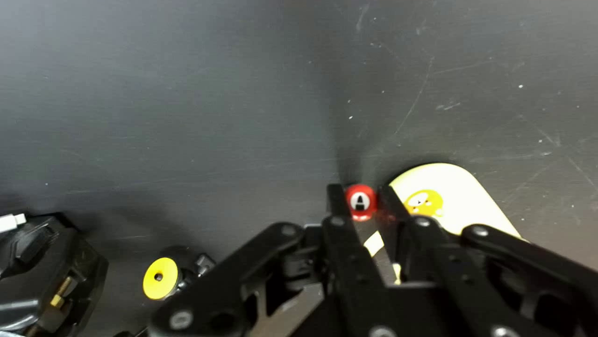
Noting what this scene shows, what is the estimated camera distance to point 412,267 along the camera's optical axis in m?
0.124

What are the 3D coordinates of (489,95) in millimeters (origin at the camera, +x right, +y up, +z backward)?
(135, 53, -245)

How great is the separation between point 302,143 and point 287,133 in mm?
15

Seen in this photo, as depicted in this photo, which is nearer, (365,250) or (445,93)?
(365,250)

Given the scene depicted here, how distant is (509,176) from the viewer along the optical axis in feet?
0.973

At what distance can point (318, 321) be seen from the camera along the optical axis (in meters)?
0.083

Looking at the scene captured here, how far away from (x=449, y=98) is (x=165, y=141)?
20.6 centimetres

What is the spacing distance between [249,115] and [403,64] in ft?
0.359

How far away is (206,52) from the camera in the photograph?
0.696 feet

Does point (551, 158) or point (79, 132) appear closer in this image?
point (79, 132)

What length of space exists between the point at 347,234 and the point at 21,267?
25.2 centimetres

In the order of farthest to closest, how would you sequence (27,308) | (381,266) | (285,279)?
(381,266) > (27,308) > (285,279)

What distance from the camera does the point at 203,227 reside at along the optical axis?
12.12 inches

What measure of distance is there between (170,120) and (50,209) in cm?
13.9

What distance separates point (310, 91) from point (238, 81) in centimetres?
4.8

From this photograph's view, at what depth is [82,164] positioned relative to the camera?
256mm

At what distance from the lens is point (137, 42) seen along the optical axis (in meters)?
0.206

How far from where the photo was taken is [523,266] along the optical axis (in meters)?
0.104

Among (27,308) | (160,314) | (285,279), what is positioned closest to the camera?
(160,314)

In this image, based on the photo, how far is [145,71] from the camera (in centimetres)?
21.7

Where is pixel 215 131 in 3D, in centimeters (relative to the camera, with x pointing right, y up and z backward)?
(-6.1, 2.8, -24.7)

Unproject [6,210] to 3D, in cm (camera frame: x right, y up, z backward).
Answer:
(-23.8, -3.3, -27.8)
